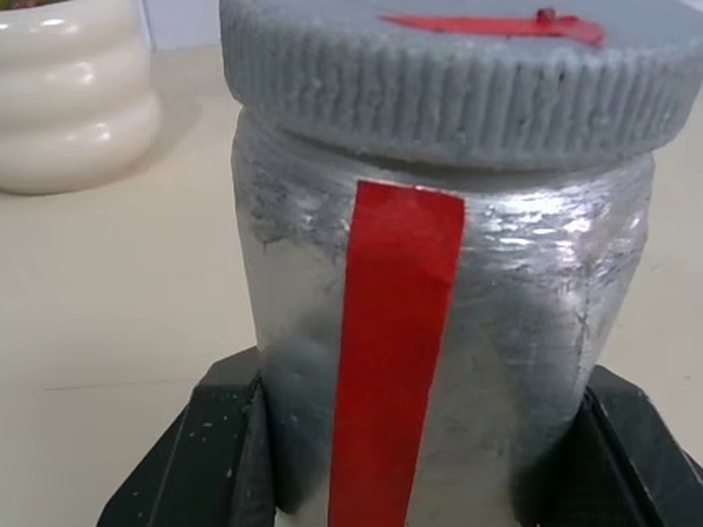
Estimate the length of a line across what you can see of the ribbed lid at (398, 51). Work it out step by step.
Actual span: about 4.5 cm
Opposite edges: (222, 35), (699, 80)
Apparent span = sqrt((699 - 222)^2 + (80 - 35)^2) = 479 px
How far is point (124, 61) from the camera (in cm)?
28.6
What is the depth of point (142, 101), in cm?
30.1
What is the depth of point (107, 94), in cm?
28.5
